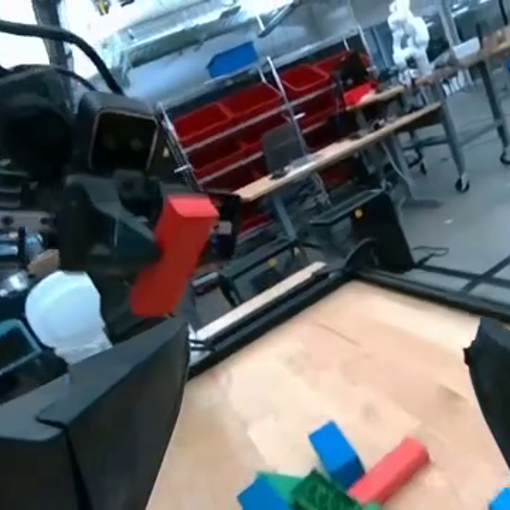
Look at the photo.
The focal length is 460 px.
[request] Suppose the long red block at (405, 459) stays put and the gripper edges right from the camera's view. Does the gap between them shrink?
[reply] yes
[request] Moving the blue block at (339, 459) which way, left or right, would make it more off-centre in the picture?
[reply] right
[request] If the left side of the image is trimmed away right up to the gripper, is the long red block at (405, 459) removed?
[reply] no
